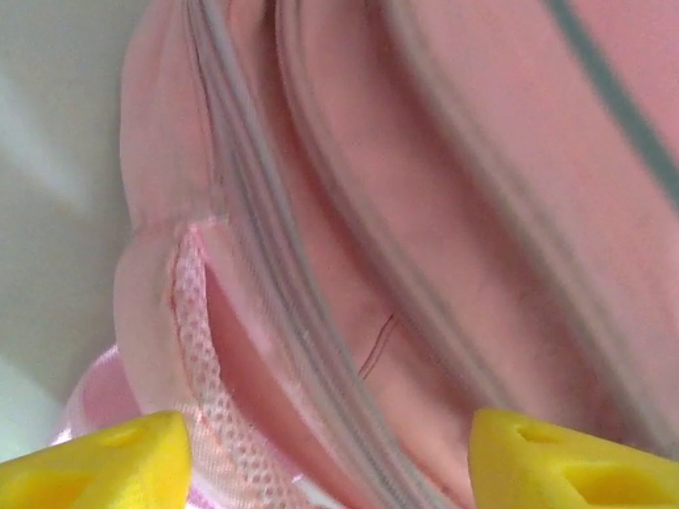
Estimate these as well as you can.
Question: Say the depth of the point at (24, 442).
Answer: Around 15.6 centimetres

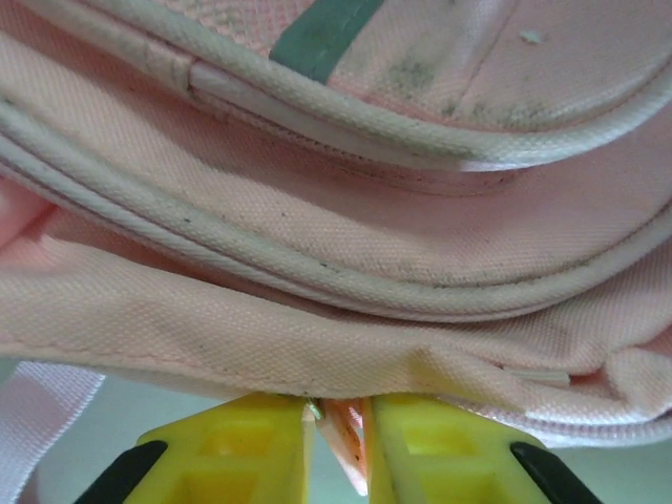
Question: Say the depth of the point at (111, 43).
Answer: Around 6.7 centimetres

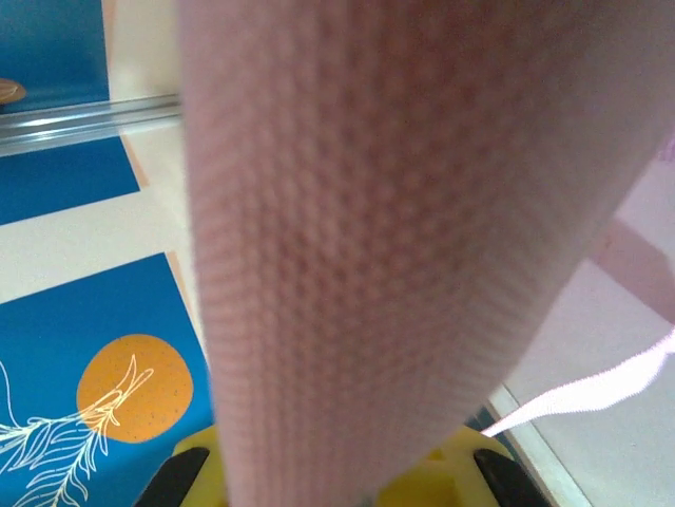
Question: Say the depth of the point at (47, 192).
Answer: Around 62.0 centimetres

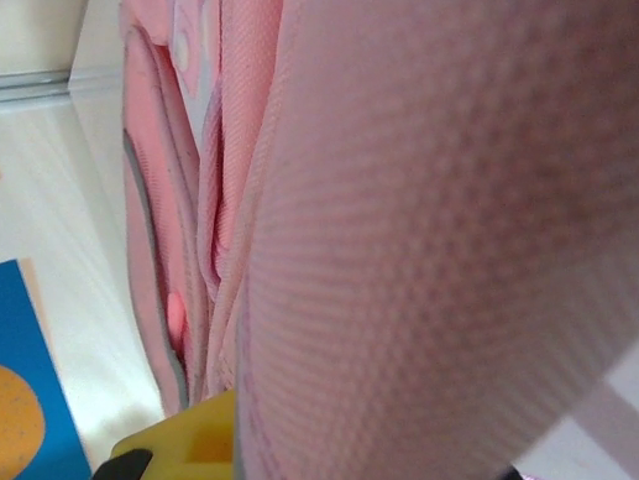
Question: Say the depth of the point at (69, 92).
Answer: Around 67.3 centimetres

